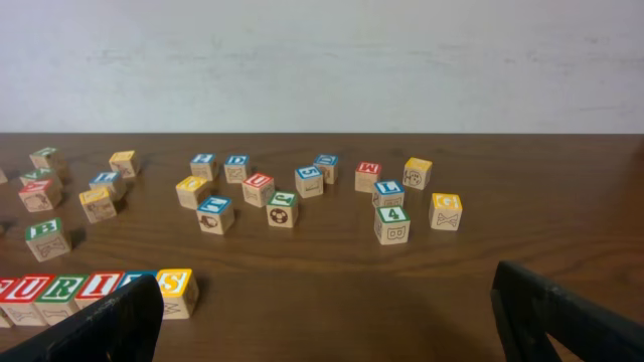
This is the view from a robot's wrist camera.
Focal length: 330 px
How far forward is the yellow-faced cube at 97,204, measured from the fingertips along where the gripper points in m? 0.270 m
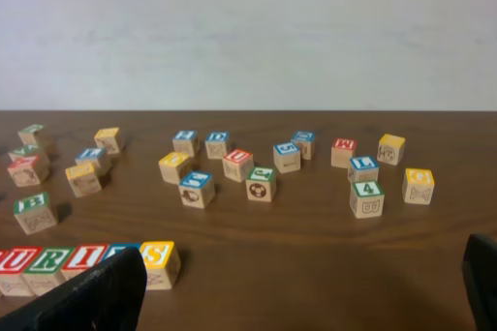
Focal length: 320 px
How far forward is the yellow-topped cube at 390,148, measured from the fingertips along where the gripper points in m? 0.332 m
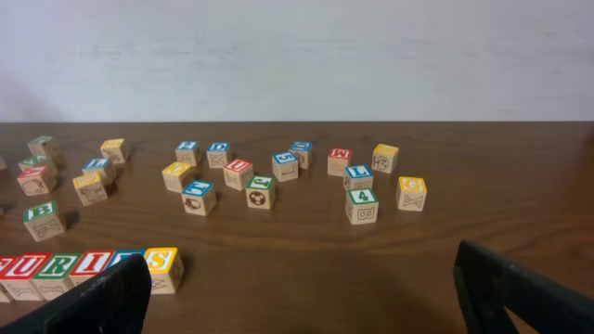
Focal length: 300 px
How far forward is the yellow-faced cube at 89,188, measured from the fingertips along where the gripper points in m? 0.269 m
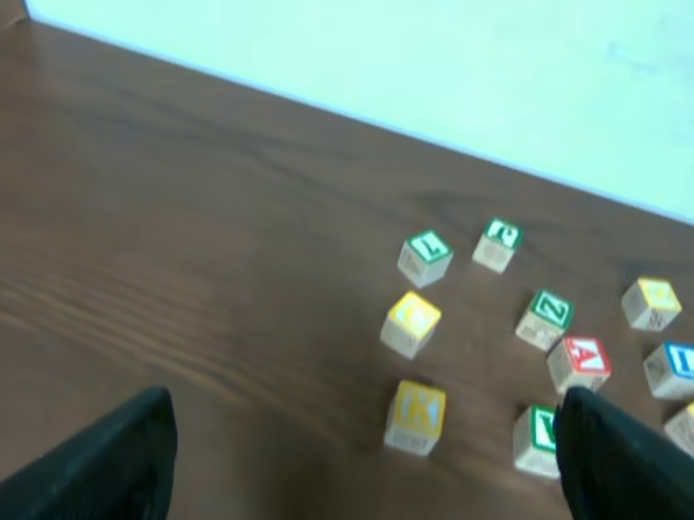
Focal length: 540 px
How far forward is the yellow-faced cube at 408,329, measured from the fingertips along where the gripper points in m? 0.233 m
